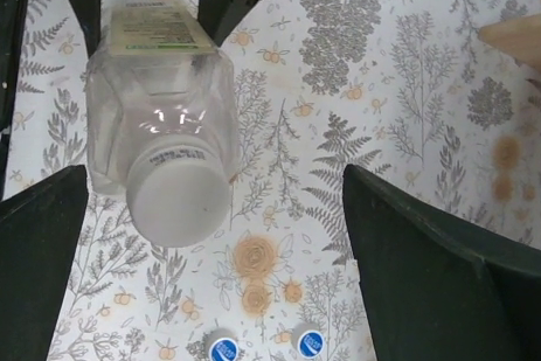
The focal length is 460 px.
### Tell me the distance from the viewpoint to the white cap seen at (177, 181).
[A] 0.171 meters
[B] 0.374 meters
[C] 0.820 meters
[A] 0.171 meters

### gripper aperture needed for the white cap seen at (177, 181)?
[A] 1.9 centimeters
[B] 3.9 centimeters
[B] 3.9 centimeters

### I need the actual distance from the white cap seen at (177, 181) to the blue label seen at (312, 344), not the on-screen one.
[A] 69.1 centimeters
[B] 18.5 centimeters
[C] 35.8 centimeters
[C] 35.8 centimeters

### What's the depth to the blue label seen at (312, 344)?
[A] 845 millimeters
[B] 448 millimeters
[B] 448 millimeters

